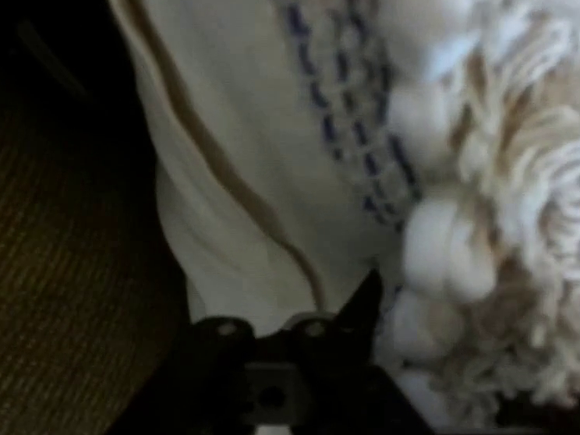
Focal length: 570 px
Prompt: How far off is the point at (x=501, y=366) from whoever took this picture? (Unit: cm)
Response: 11.0 centimeters.

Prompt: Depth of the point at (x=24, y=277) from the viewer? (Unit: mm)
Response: 187 millimeters.

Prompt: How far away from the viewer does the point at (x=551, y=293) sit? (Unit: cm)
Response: 10.6 centimeters.

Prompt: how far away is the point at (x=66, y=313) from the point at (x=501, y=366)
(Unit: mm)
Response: 146 millimeters.

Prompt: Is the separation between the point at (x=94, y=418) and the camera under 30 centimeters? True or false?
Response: True.

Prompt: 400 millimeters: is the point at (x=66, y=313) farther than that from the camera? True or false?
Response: False.

